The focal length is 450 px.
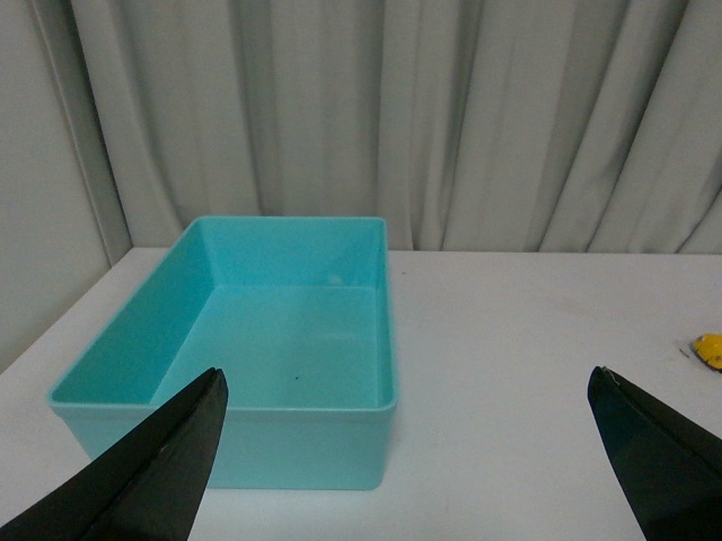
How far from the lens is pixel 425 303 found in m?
0.593

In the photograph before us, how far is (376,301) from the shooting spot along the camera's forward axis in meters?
0.580

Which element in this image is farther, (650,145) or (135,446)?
(650,145)

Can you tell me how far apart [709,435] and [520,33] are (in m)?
0.550

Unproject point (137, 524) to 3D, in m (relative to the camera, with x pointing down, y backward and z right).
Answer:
(0.038, -0.068, -0.034)

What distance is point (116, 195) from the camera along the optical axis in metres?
0.639

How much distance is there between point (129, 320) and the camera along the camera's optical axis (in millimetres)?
402

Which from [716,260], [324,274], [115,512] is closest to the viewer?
[115,512]

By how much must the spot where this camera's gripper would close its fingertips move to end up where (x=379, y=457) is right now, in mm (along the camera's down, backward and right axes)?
(106, -216, 5)

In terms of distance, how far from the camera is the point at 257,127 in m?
0.591

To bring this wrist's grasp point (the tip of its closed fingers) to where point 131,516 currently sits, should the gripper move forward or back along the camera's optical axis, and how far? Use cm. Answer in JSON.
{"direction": "back", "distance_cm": 3.6}

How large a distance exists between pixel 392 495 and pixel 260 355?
0.207 m

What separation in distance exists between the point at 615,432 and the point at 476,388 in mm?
377

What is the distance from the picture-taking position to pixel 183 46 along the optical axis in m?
0.538

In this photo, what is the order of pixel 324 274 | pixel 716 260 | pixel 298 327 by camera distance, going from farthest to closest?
1. pixel 716 260
2. pixel 324 274
3. pixel 298 327

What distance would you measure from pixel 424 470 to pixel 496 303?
28.7 centimetres

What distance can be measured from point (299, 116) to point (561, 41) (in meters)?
0.324

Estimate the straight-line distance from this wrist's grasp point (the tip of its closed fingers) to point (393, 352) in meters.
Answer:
0.239

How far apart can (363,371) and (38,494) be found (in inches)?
11.40

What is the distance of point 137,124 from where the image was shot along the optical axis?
1.878 feet

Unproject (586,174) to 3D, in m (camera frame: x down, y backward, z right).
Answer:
(-0.140, -0.609, 0.307)

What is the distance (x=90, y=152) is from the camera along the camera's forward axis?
1.914 feet

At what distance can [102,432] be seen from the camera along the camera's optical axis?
0.301 metres

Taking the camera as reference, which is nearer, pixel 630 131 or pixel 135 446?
pixel 135 446

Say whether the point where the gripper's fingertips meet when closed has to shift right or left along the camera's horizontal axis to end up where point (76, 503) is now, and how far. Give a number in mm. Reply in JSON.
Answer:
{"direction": "left", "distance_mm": 49}

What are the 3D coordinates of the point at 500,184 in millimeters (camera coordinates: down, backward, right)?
(-127, -614, 191)
